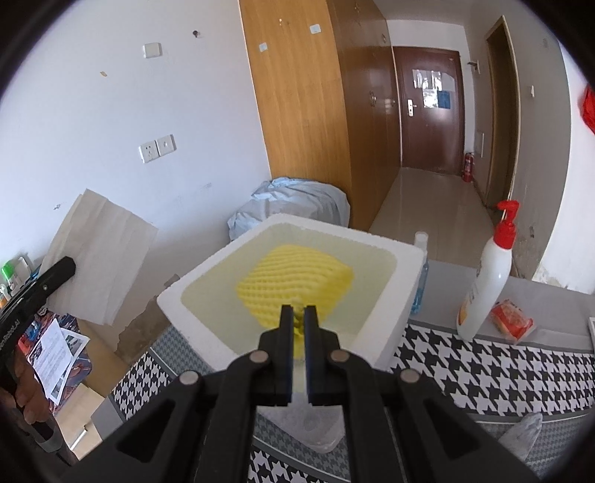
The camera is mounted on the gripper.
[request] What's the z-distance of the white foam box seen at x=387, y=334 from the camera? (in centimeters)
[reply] 12 cm
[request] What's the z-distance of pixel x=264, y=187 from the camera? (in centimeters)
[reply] 147 cm
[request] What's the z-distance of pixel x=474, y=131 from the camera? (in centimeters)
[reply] 222 cm
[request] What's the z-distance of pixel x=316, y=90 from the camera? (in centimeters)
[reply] 103 cm
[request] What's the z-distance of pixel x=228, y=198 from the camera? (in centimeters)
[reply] 127 cm
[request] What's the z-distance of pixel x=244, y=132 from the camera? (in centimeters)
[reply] 123 cm
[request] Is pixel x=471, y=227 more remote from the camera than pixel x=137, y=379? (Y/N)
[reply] Y
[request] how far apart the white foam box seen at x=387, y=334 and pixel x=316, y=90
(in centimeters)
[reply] 132 cm
